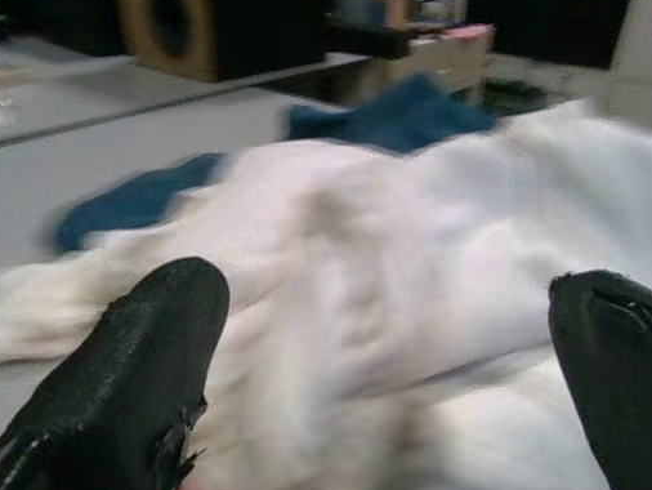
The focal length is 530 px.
(1) How far is the white garment at column 443, row 276 from me, looking through this camera?
Solution: 7.1 in
(2) How far is the point at column 311, row 348 from me, looking through this camera?
Solution: 6.4 in
(3) How far is the point at column 287, row 22 from me, looking through this camera?
Solution: 32.9 in
(4) How far is the point at column 197, row 313 from me, looking through this camera?
Solution: 3.4 in
(5) How far is the point at column 468, row 362 from me, looking through this camera?
Solution: 6.7 in
(6) How far is the point at column 201, row 264 from me, looking through this camera?
Solution: 3.8 in
